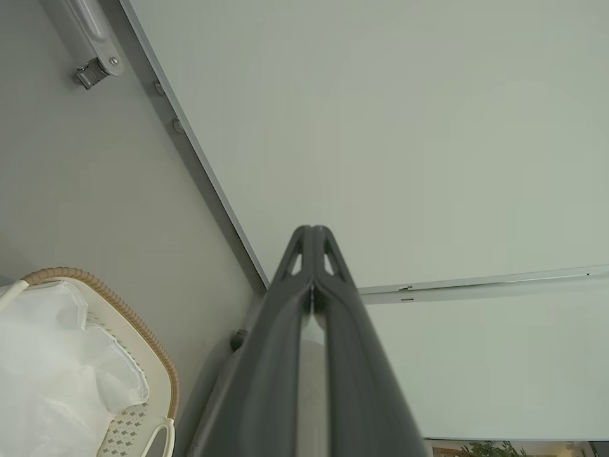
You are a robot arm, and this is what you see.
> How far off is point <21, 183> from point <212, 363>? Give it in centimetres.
It comes to 55.9 centimetres.
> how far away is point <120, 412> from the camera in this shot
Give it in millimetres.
Estimated at 460 millimetres.
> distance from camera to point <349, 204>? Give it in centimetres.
Looks like 74.7 centimetres.
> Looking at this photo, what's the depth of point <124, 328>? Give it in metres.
It's 0.417 metres away.
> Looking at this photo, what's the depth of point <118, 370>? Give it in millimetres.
I'd say 456 millimetres.
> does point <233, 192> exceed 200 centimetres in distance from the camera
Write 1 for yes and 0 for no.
0
